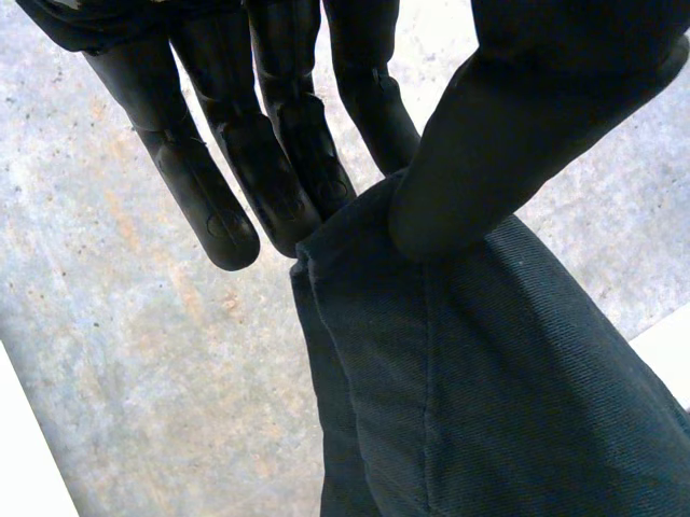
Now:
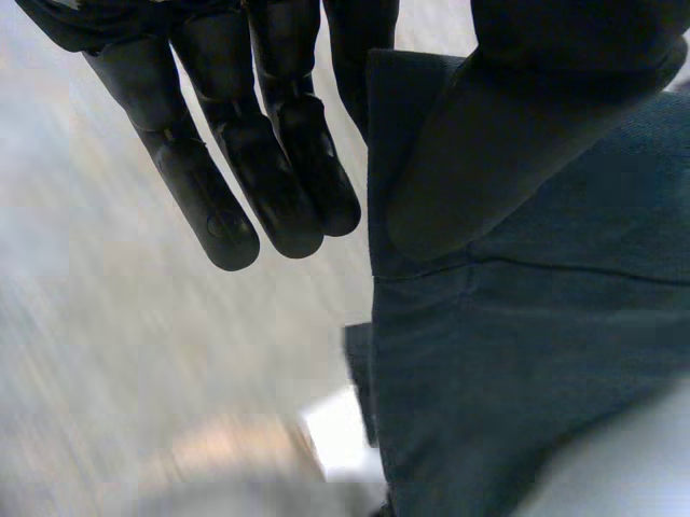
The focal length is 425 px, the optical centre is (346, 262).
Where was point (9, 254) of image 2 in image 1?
[134, 389]
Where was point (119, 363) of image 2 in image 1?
[212, 474]
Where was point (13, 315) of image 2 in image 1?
[135, 437]
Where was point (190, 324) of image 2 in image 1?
[268, 439]
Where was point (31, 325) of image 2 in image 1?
[148, 445]
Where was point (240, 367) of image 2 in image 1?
[308, 475]
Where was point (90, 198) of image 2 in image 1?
[193, 341]
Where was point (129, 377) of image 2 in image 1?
[220, 486]
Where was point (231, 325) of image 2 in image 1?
[300, 439]
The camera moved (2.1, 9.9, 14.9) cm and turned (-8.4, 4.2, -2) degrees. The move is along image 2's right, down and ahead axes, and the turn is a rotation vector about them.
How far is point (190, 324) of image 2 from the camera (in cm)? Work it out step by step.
In image 1: (268, 439)
Lens distortion: small
Corrected for the turn = (268, 439) rotated by (8.4, -4.2, 2) degrees = (235, 369)
Parallax in x = 235 − 190 = 45 px
Pixels from centre = 235 − 346 = -111 px
Depth = (focal length × move right − pixels from centre × move ahead) ÷ parallax = (425 × 2.1 − (-111) × 14.9) ÷ 45 = (892.5 − (-1653.9)) ÷ 45 = 2546.4 ÷ 45 = 56.6 cm
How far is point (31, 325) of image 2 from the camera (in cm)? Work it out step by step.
In image 1: (148, 445)
Lens distortion: small
Corrected for the turn = (148, 445) rotated by (8.4, -4.2, 2) degrees = (115, 373)
Parallax in x = 115 − 31 = 84 px
Pixels from centre = 115 − 346 = -231 px
Depth = (focal length × move right − pixels from centre × move ahead) ÷ parallax = (425 × 2.1 − (-231) × 14.9) ÷ 84 = (892.5 − (-3441.9)) ÷ 84 = 4334.4 ÷ 84 = 51.6 cm
